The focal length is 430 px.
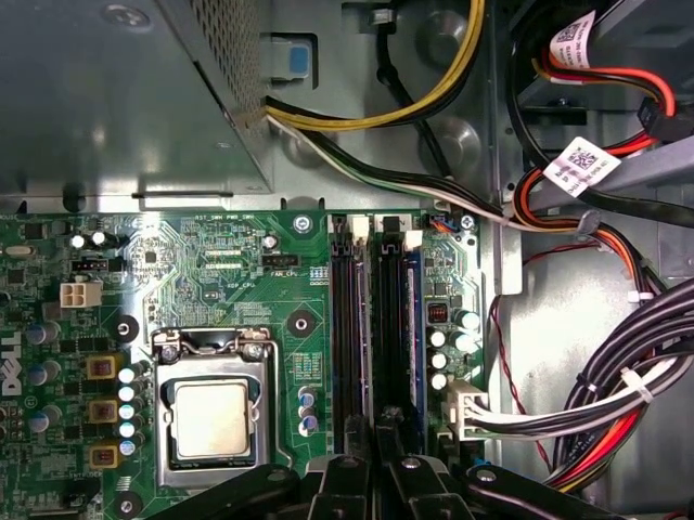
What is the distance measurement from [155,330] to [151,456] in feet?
0.180

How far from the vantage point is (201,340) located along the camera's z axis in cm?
18.4

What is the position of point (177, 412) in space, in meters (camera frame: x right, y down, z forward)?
(-0.070, 0.061, 0.178)

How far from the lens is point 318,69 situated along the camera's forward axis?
0.201m

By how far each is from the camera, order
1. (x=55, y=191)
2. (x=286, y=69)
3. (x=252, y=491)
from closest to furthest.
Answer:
1. (x=252, y=491)
2. (x=55, y=191)
3. (x=286, y=69)

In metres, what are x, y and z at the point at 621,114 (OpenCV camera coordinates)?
(0.133, -0.073, 0.205)

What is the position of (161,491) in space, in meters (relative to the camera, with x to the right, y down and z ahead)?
(-0.079, 0.097, 0.183)

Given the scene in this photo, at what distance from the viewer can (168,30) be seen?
6.2 centimetres

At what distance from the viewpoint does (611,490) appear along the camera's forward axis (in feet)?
0.704

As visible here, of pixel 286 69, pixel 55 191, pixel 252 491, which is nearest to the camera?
pixel 252 491

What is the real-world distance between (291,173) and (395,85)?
0.065 metres

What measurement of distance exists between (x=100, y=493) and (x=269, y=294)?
0.363 feet

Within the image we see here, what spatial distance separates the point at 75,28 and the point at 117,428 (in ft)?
0.547

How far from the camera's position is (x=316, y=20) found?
20.1 cm

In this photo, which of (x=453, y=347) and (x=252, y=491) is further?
(x=453, y=347)

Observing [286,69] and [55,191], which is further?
[286,69]

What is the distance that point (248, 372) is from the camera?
0.592ft

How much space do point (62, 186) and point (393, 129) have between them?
144mm

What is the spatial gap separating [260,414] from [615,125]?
21.2 cm

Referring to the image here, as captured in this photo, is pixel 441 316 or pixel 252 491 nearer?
pixel 252 491

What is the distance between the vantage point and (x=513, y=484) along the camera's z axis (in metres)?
0.091

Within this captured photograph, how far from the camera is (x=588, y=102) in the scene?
0.630 feet

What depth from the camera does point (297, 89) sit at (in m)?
0.201
